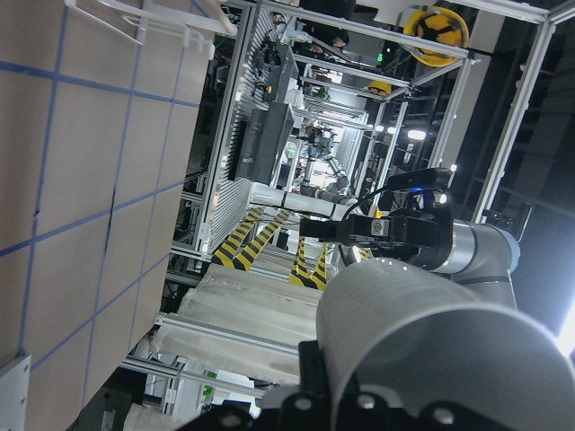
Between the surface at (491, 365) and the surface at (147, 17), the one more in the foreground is the surface at (491, 365).
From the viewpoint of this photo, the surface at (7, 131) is 50.7 cm away.
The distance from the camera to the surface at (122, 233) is 94.7 cm.
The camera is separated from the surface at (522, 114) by 124.0 cm.
